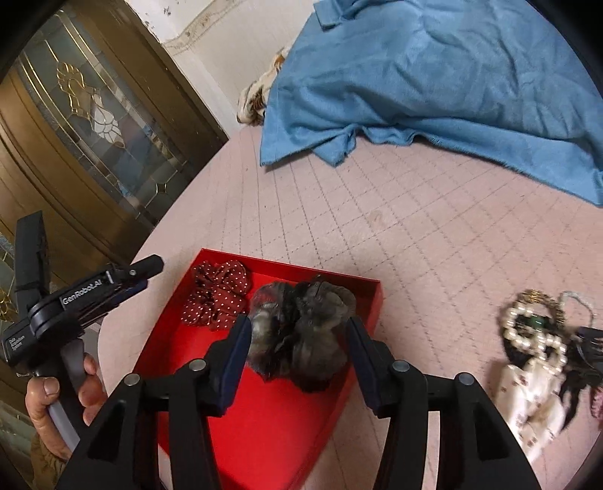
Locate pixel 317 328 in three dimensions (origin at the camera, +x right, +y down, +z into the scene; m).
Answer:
(0.013, 0.044, 0.148)

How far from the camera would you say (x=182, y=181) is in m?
0.890

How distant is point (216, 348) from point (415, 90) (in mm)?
389

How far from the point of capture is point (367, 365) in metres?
0.079

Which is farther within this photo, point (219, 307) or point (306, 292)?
point (219, 307)

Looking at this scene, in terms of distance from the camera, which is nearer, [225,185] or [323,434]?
[323,434]

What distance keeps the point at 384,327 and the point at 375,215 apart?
0.439 ft

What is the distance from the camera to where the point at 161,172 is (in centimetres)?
80.1

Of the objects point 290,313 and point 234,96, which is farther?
point 234,96

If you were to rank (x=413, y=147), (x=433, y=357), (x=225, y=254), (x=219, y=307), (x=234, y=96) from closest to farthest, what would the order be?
(x=433, y=357) < (x=219, y=307) < (x=225, y=254) < (x=413, y=147) < (x=234, y=96)

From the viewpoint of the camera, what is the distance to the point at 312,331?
0.147 meters

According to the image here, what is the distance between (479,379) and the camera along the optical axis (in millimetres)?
121

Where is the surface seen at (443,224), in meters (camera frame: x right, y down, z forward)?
(0.156, -0.039, 0.211)

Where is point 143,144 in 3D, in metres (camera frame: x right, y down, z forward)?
(-0.624, -0.469, 0.698)

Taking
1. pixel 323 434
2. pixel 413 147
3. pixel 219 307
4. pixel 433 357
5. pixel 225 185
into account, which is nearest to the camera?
pixel 323 434

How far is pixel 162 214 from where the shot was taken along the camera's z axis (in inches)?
33.66

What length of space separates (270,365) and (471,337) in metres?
0.167

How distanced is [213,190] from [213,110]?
26.90 inches

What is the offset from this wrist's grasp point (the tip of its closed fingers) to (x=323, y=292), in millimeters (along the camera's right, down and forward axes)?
(17, -13, 39)

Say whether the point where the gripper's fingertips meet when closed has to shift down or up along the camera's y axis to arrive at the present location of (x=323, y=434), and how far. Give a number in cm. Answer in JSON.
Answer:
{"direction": "down", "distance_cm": 8.4}

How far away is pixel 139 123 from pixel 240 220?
78.8 cm

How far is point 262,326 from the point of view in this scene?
0.181 meters

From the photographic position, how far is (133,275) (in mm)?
156

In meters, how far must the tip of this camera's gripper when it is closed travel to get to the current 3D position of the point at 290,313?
0.047

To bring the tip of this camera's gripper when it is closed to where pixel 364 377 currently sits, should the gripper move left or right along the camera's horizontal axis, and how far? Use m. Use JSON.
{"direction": "right", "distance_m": 0.025}

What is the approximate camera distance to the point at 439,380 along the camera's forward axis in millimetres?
68

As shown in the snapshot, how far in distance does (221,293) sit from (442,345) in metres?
0.214
